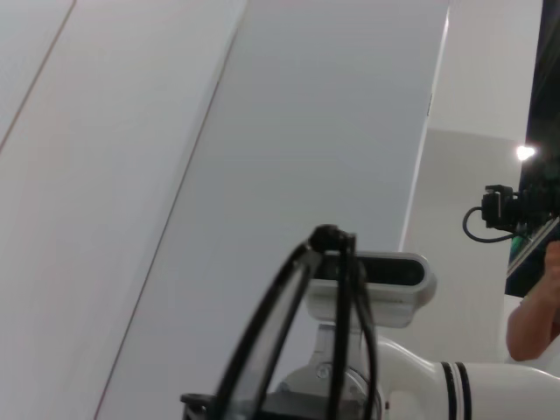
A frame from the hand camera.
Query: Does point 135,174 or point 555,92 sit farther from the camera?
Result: point 555,92
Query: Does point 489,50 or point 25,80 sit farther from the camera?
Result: point 489,50
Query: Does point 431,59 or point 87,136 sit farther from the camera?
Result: point 431,59
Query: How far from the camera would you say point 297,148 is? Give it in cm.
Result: The camera is 88.1 centimetres from point 297,148.
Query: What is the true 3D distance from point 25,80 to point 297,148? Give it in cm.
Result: Around 44.4 centimetres.
